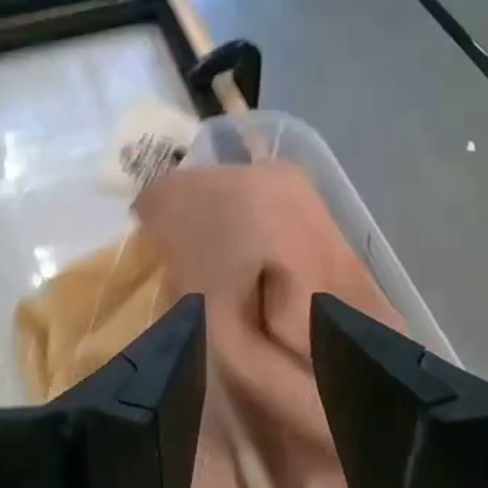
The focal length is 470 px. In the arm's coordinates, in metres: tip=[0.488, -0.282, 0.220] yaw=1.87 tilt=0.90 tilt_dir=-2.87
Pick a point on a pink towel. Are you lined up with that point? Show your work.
Pink towel: at (241, 246)
Spot straight below the gripper: (224, 436)
Gap right in the picture: about 0.001 m
Gap up in the picture: about 0.058 m
Picture right, in the arm's axes = (cos(yaw), sin(yaw)) = (cos(1.87), sin(1.87)) = (-0.295, 0.956)
Picture up, in the arm's axes = (-sin(yaw), cos(yaw)) = (-0.956, -0.295)
Move = gap right * picture right + gap up * picture up = 0.001 * (-0.295, 0.956) + 0.058 * (-0.956, -0.295) = (-0.056, -0.016) m
Goal = tip + move = (0.488, -0.282) + (-0.056, -0.016) = (0.432, -0.298) m
Distance to move = sqrt((-0.056)^2 + (-0.016)^2) = 0.058 m
Lined up (within 0.02 m)? 0.058 >= 0.02, so no
